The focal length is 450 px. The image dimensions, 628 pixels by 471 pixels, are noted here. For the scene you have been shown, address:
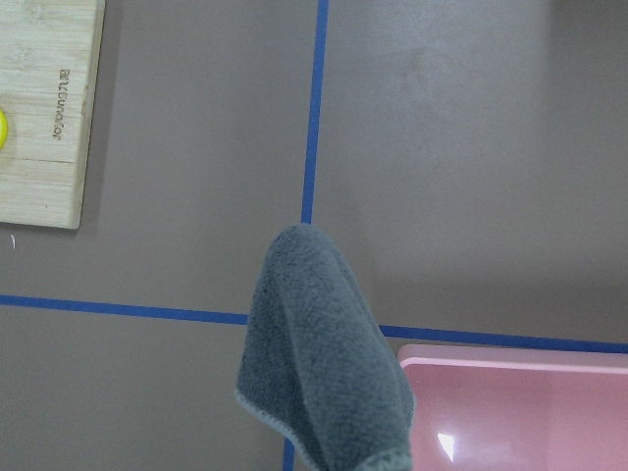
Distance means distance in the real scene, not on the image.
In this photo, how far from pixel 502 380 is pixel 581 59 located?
295 millimetres

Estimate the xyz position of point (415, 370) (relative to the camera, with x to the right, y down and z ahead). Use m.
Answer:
(0.090, 0.123, 0.409)

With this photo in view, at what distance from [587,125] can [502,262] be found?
0.469ft

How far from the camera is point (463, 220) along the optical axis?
0.412 m

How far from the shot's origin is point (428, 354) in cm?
32.2

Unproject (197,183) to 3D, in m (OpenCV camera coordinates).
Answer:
(-0.114, -0.049, 0.442)

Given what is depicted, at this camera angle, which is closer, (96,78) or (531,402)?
(531,402)

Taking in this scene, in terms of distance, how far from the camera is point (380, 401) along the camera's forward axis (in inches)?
6.06

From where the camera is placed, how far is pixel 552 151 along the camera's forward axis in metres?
0.405

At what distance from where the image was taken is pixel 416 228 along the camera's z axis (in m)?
0.416

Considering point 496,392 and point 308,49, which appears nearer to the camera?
point 496,392

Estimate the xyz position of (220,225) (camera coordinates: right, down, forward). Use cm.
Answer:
(-9.2, -0.9, 43.7)

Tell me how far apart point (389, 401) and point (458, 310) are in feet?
0.903

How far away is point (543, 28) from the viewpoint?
410 millimetres

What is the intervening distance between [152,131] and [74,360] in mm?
240

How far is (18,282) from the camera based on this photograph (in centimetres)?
45.9

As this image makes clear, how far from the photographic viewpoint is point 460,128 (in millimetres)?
415

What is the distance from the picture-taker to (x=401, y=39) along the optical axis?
0.425 meters

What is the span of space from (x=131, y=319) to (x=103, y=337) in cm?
3.4

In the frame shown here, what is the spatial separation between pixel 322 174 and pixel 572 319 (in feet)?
0.845

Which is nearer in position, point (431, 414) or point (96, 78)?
point (431, 414)
